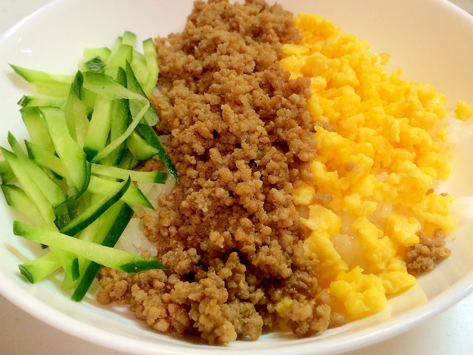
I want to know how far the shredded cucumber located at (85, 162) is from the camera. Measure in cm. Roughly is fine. 15 cm.
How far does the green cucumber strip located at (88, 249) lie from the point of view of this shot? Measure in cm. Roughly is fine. 14 cm.
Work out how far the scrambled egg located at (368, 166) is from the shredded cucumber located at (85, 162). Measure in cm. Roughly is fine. 9 cm.
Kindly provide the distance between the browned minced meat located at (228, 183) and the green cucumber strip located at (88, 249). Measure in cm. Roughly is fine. 4 cm.
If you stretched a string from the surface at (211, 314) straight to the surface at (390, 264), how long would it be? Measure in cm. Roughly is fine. 6 cm.
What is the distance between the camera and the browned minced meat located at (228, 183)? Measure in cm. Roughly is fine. 15 cm.
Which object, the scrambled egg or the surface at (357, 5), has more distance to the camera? The surface at (357, 5).
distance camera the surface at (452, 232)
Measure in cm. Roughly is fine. 15 cm.
